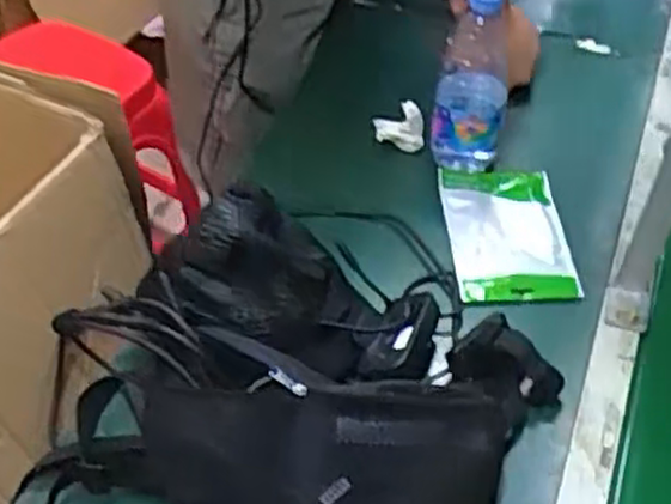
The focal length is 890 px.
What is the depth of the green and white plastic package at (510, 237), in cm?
89.3
